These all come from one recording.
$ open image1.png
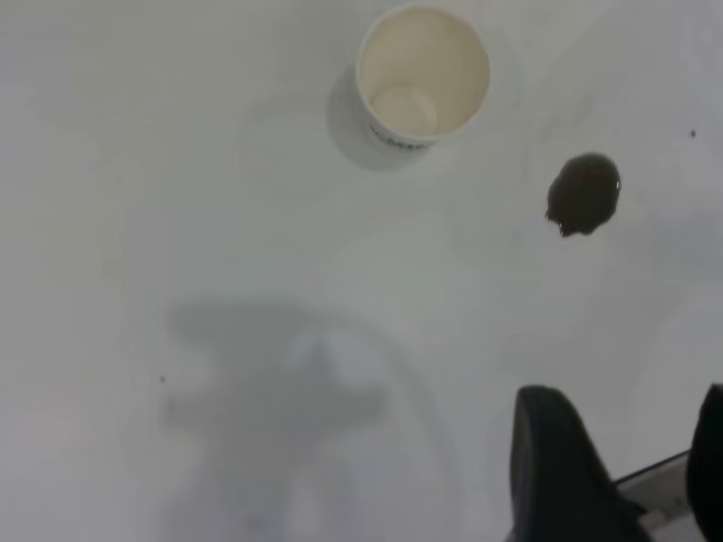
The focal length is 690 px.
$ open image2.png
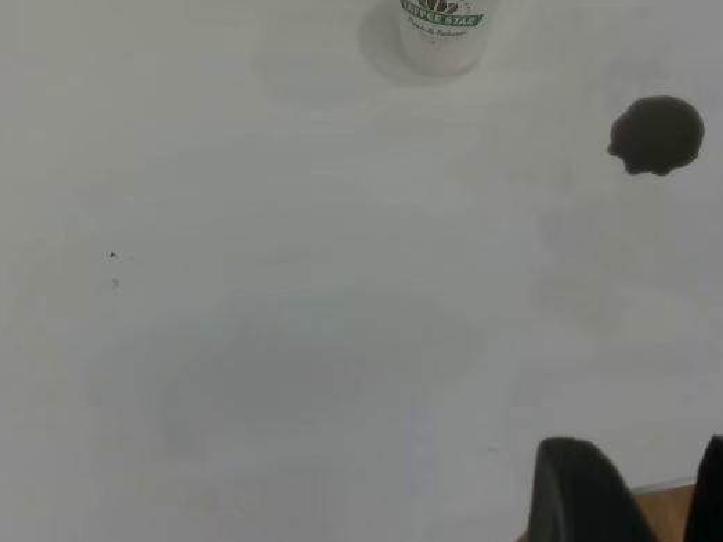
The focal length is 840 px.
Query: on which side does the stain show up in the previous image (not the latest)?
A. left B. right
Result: B
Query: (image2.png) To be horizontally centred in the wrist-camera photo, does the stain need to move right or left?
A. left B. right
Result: A
